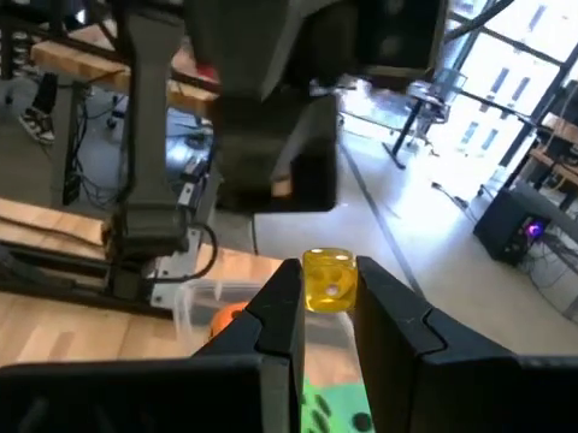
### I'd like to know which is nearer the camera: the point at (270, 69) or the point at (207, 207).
point at (270, 69)

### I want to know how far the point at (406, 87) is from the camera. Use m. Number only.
0.19

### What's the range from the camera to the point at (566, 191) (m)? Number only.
3.33

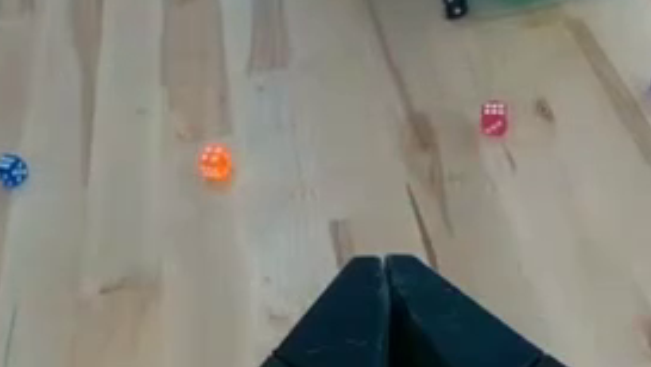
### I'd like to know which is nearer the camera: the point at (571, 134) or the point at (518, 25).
point at (571, 134)

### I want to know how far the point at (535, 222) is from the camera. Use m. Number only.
0.38

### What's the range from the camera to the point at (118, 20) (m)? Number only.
0.55

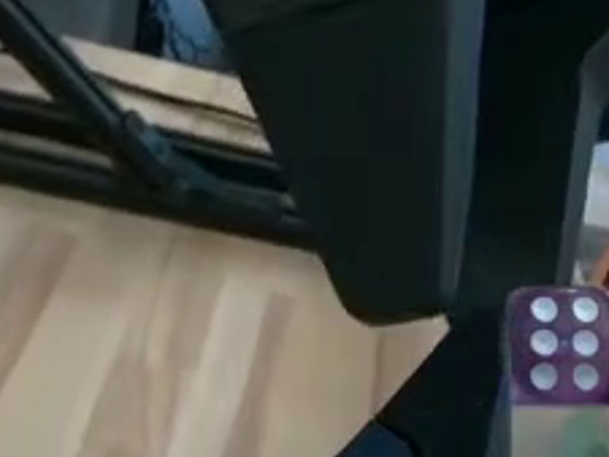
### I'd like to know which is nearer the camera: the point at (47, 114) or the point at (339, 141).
point at (339, 141)

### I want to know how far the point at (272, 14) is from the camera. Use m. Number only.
0.10

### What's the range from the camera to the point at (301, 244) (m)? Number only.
0.59

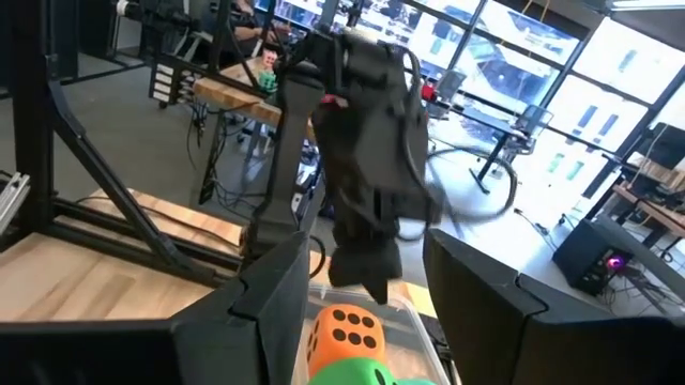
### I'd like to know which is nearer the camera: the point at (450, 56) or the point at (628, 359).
point at (628, 359)

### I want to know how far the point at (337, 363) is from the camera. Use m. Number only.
0.31

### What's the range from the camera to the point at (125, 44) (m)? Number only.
3.65

